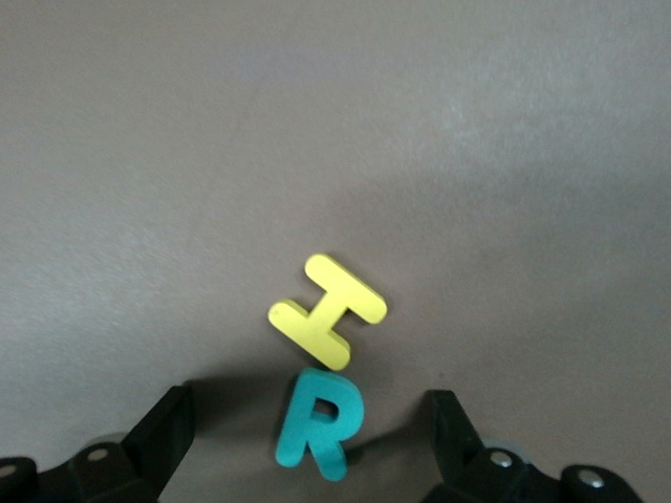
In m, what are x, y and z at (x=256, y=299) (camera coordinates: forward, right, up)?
(0.144, -0.029, -0.015)

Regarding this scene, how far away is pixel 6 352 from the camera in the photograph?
0.146 metres

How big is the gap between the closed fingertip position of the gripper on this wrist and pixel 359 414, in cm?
3.4

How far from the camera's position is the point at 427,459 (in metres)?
0.145

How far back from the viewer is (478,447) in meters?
0.114

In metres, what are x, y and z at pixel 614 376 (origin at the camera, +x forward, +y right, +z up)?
(0.142, 0.098, -0.043)

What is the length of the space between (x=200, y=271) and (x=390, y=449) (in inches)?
3.65

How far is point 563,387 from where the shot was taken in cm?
14.3

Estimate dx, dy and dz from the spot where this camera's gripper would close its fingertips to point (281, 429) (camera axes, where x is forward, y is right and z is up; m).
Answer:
(-0.019, -0.010, 0.000)

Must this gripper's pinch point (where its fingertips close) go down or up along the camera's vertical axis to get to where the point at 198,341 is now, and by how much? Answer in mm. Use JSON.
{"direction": "up", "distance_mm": 32}

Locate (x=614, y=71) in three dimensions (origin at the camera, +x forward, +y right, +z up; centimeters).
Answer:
(13.9, 9.5, 6.4)

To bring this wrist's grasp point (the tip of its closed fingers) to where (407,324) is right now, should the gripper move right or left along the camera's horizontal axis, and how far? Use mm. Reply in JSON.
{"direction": "right", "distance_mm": 34}

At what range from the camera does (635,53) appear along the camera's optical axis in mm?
139

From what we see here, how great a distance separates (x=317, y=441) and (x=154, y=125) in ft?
0.406

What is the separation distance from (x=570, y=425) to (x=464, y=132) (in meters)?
0.110

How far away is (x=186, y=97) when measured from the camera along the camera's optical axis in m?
0.142

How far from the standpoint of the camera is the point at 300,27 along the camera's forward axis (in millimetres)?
140

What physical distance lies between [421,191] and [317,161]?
0.038 m

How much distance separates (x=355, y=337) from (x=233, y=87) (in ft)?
0.321

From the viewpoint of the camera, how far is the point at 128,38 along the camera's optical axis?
0.142 meters

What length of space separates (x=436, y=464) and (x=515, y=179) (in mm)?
105

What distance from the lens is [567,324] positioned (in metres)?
0.142
